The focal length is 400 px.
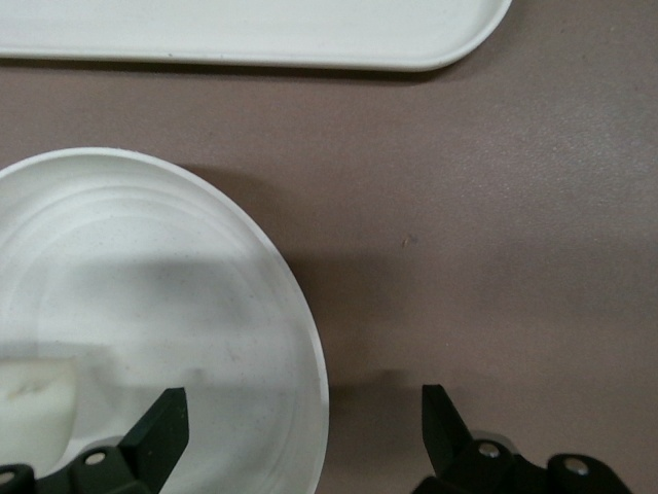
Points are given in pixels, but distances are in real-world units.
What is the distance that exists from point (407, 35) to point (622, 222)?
11.0cm

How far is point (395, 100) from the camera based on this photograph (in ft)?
0.53

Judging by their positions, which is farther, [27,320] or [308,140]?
[27,320]

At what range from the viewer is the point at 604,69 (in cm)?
14.9

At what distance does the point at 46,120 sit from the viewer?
0.612ft

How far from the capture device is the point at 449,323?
163 mm

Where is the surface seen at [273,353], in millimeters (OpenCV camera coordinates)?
(-25, 45, 170)

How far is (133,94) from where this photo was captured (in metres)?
0.18

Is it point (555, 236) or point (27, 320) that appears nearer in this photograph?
point (555, 236)

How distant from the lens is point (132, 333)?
0.18m

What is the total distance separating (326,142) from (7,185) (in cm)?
13.3

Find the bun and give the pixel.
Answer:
(36,402)

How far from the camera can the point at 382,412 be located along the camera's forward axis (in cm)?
16.9

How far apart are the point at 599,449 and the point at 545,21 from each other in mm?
168

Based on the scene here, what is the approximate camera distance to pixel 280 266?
0.489 ft

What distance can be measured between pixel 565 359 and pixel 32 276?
23.8 centimetres

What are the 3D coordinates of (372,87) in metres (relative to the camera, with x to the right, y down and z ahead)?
(0.017, -0.066, 0.162)
